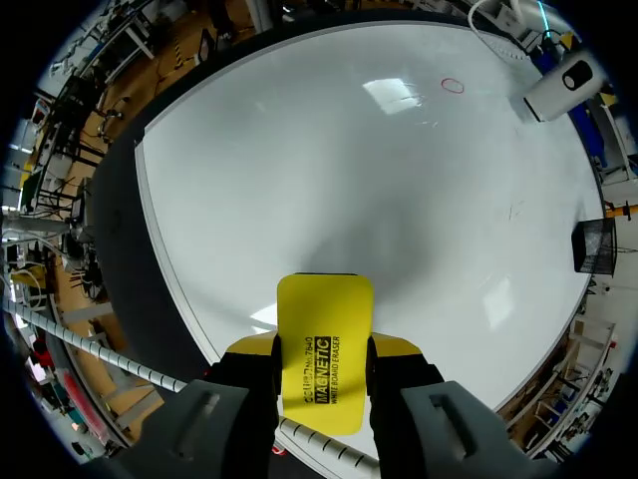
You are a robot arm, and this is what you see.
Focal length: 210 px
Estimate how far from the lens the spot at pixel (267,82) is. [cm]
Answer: 16.7cm
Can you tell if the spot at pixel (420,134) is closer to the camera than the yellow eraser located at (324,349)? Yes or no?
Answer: No
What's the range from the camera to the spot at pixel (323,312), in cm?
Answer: 9.6cm
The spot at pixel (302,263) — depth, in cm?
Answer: 16.2cm
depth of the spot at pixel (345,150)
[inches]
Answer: 6.4in
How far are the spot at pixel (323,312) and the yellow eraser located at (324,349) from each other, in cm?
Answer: 1.9cm
